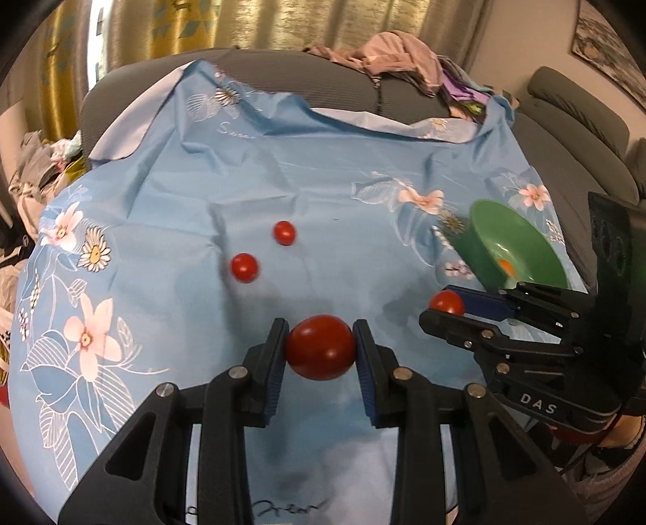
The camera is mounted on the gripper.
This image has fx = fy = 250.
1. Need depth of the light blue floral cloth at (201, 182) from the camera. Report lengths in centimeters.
32.3
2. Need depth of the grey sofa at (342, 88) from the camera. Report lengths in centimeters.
50.5
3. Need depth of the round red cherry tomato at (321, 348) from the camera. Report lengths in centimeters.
9.7
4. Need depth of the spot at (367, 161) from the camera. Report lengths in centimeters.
46.6
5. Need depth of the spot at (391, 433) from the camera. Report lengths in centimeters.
14.4
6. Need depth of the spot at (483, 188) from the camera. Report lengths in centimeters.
58.1
